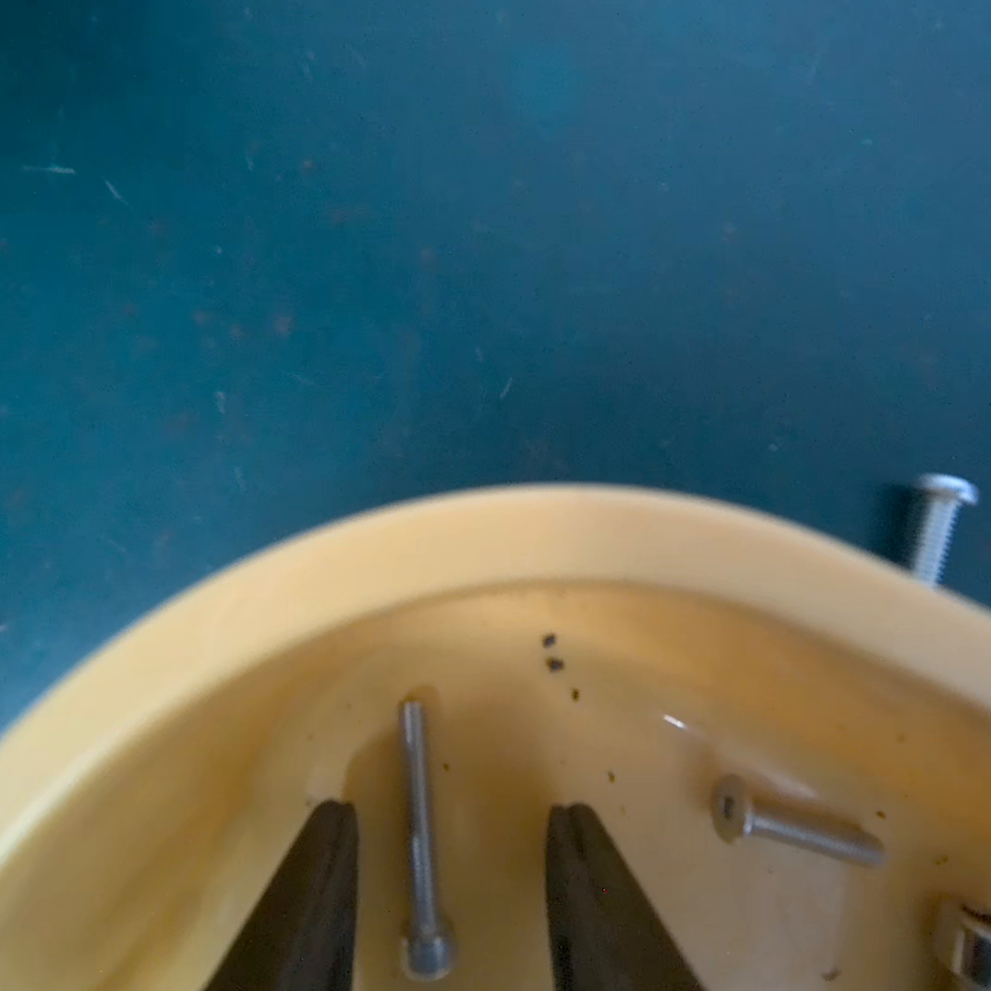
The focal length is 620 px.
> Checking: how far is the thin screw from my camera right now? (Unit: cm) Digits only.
9.5
